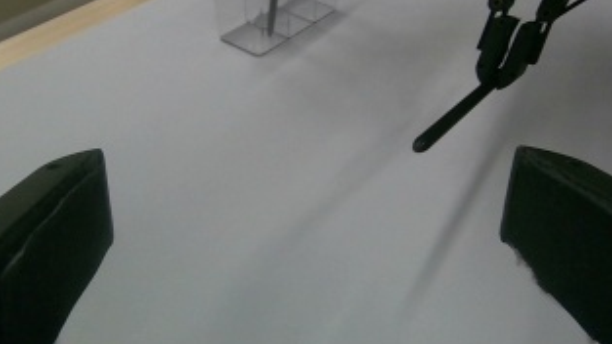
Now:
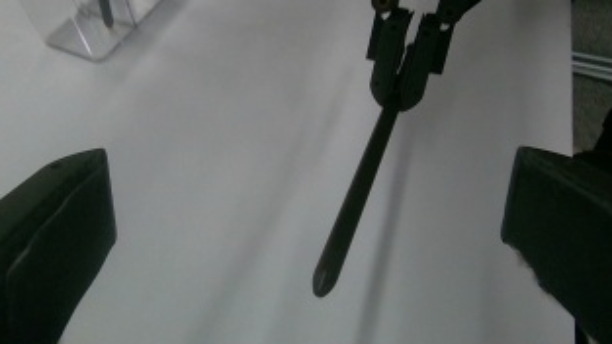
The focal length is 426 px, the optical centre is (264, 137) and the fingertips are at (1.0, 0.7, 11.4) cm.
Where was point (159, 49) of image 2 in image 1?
[303, 56]
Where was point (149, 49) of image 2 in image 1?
[296, 55]
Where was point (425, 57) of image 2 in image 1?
[522, 50]
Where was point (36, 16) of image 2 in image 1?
[222, 17]
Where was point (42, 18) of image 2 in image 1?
[225, 19]
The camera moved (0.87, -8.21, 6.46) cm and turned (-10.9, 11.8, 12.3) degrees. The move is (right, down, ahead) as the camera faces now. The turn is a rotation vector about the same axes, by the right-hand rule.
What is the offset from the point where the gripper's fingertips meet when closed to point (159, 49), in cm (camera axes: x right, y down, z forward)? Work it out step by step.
In image 1: (303, 56)
Lens distortion: small
Without the rotation = (303, 56) rotated by (10.9, -11.8, -12.3) degrees = (187, -30)
Parallax in y = -30 - 49 = -79 px
Pixels from centre = -30 - 137 = -167 px
Depth = (focal length * move down - pixels from centre * move ahead) / parallax = (426 * (-8.21) - (-167) * 6.46) / (-79) = (-3497.46 - (-1078.82)) / (-79) = -2418.64 / (-79) = 30.6 cm
Right of the camera = (x - centre x) * depth / focal length = (159 - 264) * 30.6 / 426 = -7.5 cm
Down from the camera = (y - centre y) * depth / focal length = (49 - 137) * 30.6 / 426 = -6.3 cm
From the fingertips = (right, down, depth) - fingertips = (-7.5, -6.3, 30.6) - (1.0, 0.7, 11.4) = (-8.5, -7.0, 19.2) cm
If I closed now, would that point be between the fingertips? no
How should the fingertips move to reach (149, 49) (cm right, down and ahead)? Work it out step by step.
In image 1: (296, 55)
Lens distortion: small
Without the rotation = (296, 55) rotated by (10.9, -11.8, -12.3) degrees = (179, -30)
Parallax in y = -30 - 49 = -79 px
Pixels from centre = -30 - 137 = -167 px
Depth = (focal length * move down - pixels from centre * move ahead) / parallax = (426 * (-8.21) - (-167) * 6.46) / (-79) = (-3497.46 - (-1078.82)) / (-79) = -2418.64 / (-79) = 30.6 cm
Right of the camera = (x - centre x) * depth / focal length = (149 - 264) * 30.6 / 426 = -8.3 cm
Down from the camera = (y - centre y) * depth / focal length = (49 - 137) * 30.6 / 426 = -6.3 cm
From the fingertips = (right, down, depth) - fingertips = (-8.3, -6.3, 30.6) - (1.0, 0.7, 11.4) = (-9.3, -7.0, 19.2) cm
If I closed now, would that point be between the fingertips? no
